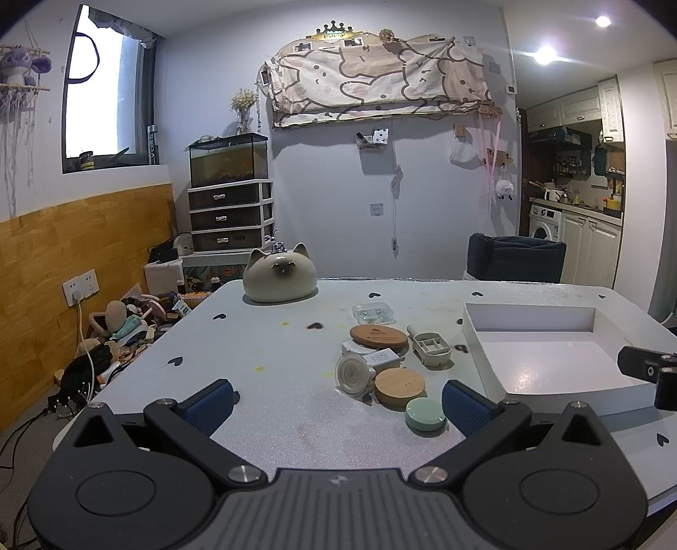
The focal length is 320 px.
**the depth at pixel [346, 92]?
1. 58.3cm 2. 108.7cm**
2

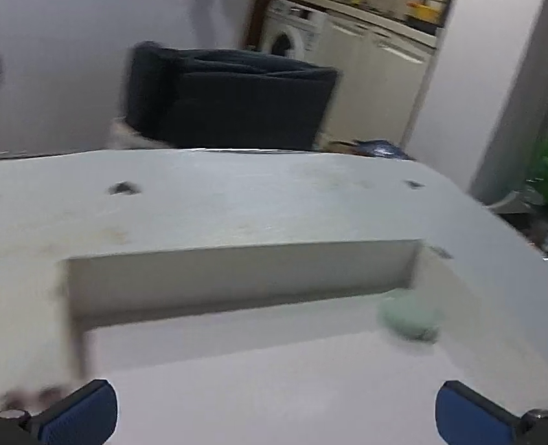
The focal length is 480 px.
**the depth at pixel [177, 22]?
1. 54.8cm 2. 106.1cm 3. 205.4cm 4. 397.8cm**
2

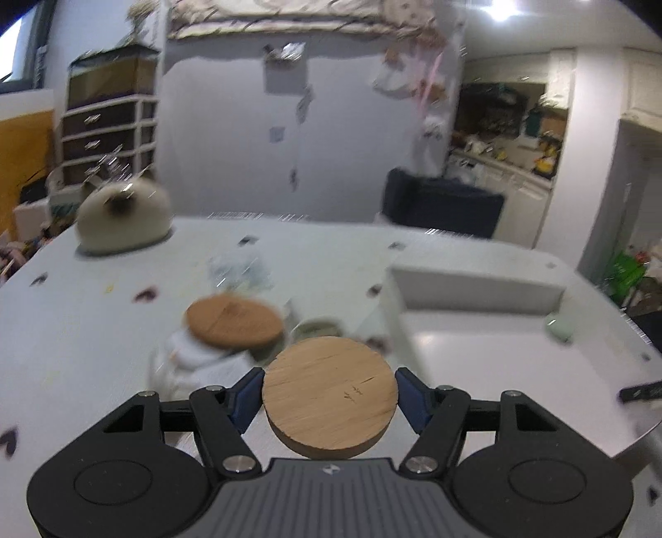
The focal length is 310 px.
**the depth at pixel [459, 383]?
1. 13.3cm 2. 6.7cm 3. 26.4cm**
3

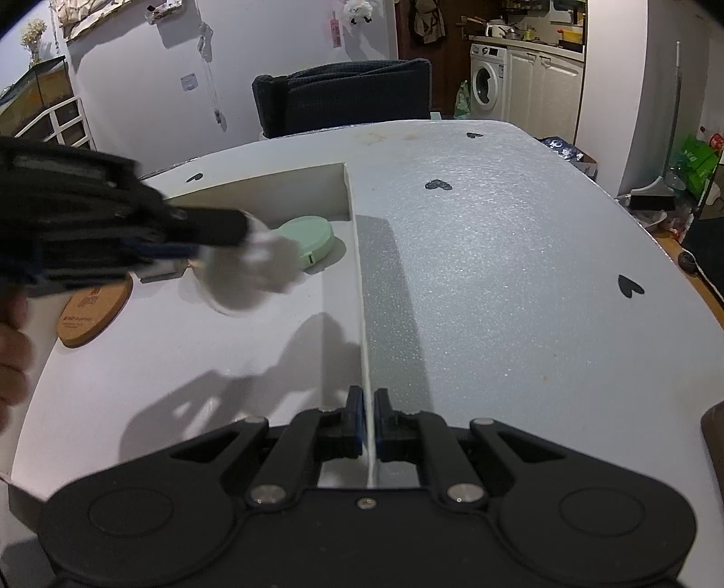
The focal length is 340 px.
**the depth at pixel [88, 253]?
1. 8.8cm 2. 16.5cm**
1

